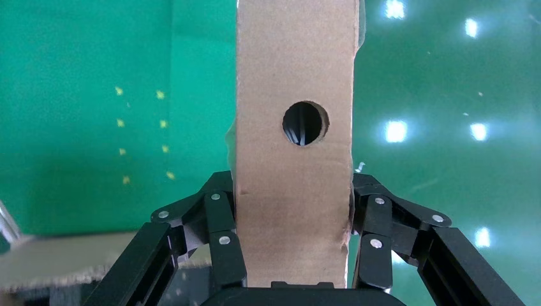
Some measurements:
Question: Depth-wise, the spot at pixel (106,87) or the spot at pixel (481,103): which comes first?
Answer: the spot at pixel (106,87)

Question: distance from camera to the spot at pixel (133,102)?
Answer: 48.5 cm

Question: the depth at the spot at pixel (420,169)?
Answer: 62.3 cm

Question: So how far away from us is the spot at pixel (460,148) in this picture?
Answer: 65.5 cm

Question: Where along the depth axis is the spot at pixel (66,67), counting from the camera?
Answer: 45.8 cm

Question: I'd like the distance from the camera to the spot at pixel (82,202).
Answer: 46.1 cm

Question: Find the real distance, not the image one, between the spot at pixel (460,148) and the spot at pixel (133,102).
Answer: 71.5 cm

